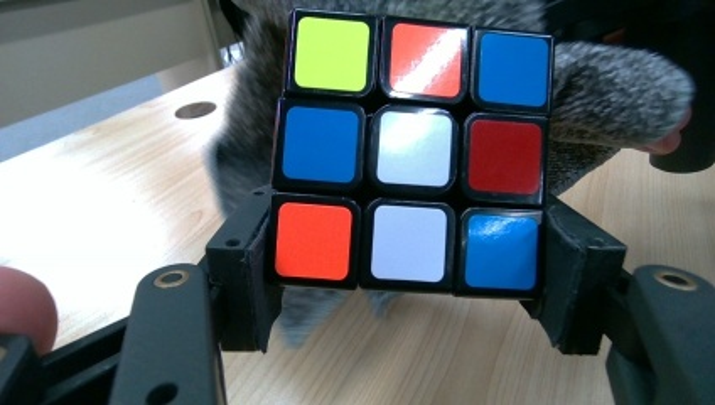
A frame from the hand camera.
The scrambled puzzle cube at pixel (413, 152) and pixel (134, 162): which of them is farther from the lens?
Pixel (134, 162).
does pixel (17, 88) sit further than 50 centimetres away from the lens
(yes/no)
Yes.
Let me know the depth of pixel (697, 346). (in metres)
0.051 metres.
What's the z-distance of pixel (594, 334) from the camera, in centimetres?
7.5 centimetres.
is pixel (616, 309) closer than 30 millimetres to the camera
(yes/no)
No.
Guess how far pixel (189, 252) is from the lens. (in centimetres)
25.6 centimetres.
